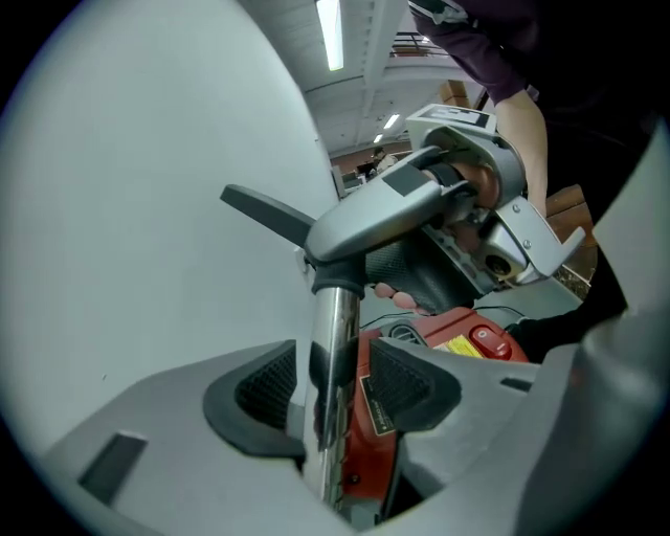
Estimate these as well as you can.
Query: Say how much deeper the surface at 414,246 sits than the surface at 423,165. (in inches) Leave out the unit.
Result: 1
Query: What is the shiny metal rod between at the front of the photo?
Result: The shiny metal rod is between two black textured gripper pads.
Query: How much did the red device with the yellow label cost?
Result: The photo can't show what the red device cost.
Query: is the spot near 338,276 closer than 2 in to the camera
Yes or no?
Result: No
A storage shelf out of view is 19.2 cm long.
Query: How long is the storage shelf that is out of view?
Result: The storage shelf is 19.2 cm long.
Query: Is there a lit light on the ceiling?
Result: Yes, there is.
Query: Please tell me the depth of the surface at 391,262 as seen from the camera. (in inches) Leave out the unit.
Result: 5
